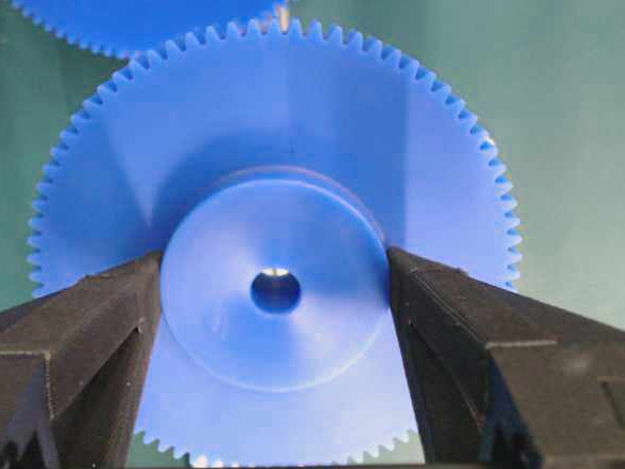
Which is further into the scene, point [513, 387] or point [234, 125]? Point [234, 125].
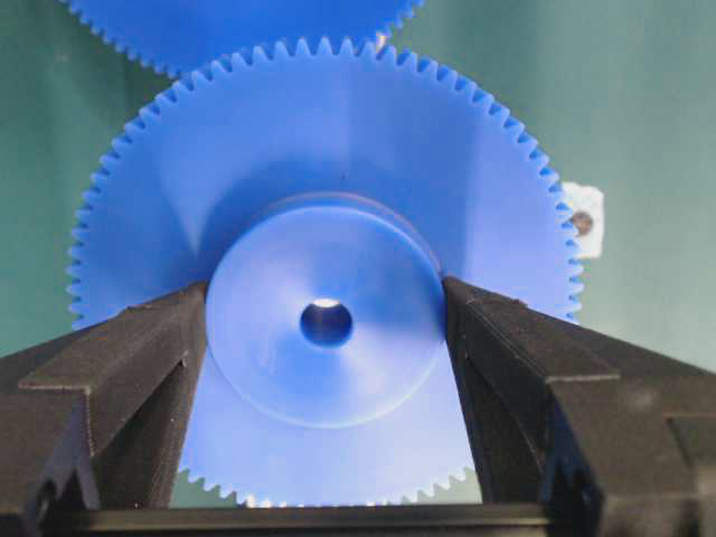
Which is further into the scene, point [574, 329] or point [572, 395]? Point [574, 329].
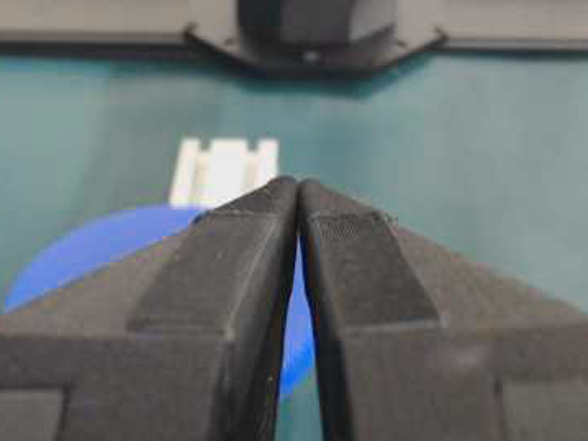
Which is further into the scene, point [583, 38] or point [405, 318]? Point [583, 38].
